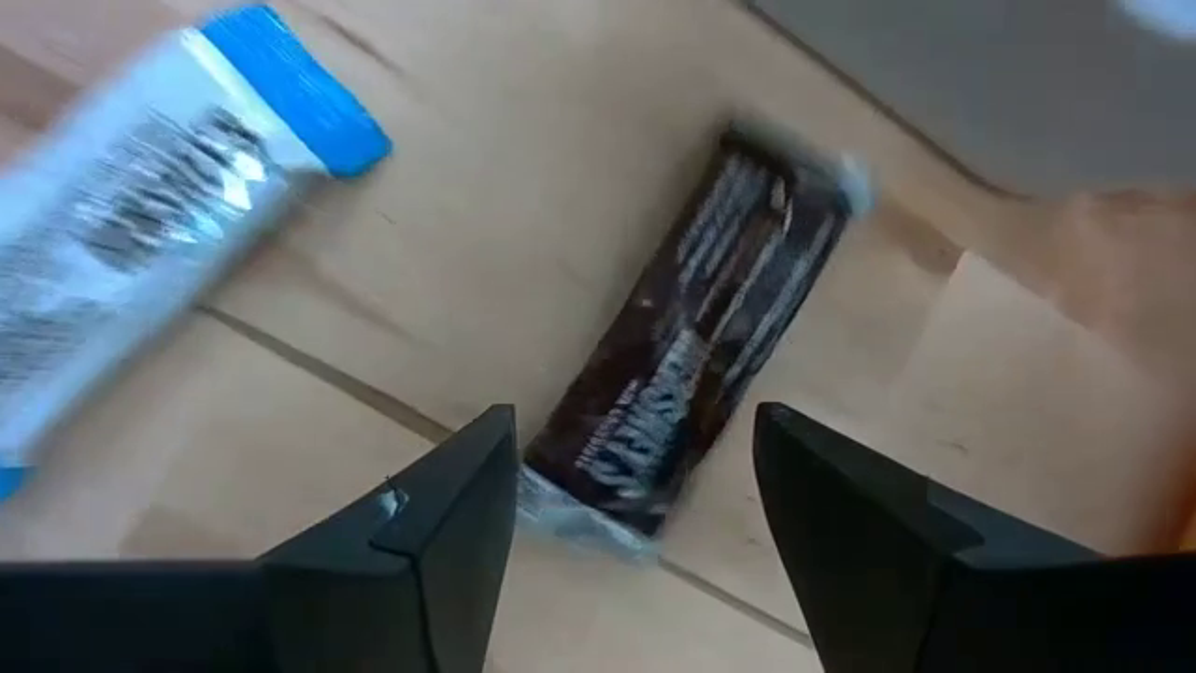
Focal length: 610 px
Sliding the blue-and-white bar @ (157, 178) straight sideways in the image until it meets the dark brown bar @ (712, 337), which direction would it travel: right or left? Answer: right
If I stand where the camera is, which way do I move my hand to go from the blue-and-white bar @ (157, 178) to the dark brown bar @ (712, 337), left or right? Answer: right
